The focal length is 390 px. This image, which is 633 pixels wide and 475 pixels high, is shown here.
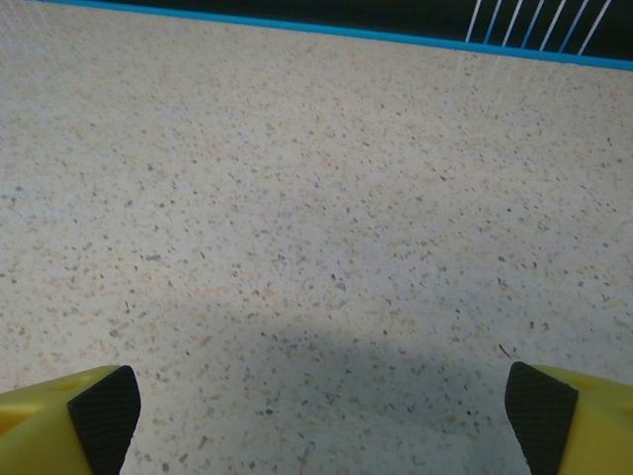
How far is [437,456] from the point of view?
0.151 metres

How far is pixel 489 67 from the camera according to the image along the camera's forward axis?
13.44 inches

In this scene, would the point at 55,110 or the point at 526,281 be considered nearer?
the point at 526,281

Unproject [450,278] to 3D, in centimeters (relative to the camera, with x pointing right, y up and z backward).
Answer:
(7.0, -1.9, -20.3)

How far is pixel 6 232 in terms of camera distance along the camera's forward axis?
216mm

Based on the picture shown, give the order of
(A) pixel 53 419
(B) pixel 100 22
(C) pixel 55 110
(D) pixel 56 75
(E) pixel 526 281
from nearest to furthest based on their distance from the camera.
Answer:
(A) pixel 53 419 < (E) pixel 526 281 < (C) pixel 55 110 < (D) pixel 56 75 < (B) pixel 100 22

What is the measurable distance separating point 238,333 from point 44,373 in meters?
0.085

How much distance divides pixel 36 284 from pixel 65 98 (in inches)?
6.98

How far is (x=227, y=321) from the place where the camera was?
7.30 inches

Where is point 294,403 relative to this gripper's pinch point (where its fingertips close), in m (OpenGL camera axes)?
(-0.011, -0.033, -0.070)

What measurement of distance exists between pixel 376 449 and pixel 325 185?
15.0 centimetres

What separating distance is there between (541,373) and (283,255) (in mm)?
146

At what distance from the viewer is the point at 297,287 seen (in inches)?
7.80

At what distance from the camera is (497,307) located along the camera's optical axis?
0.633 ft

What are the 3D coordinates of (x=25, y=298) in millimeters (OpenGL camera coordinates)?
(-145, -28, -190)

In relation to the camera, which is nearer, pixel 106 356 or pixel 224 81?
pixel 106 356

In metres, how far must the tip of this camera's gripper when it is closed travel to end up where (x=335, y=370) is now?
0.082

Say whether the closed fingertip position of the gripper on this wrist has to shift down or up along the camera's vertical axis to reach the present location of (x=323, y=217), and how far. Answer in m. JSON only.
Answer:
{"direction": "up", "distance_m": 0.049}

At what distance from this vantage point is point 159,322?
184 mm

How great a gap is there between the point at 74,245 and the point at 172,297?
6.9 centimetres

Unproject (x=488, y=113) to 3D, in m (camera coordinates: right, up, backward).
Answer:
(0.132, 0.099, -0.298)

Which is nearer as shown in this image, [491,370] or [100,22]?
[491,370]

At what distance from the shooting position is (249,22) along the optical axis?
0.393m

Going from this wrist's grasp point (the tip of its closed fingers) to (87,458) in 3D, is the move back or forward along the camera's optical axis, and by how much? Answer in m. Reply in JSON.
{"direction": "back", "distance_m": 0.018}

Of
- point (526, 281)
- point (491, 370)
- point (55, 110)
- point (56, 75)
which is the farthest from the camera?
point (56, 75)

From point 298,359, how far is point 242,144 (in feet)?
0.519

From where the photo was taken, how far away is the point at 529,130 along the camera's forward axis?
0.286 metres
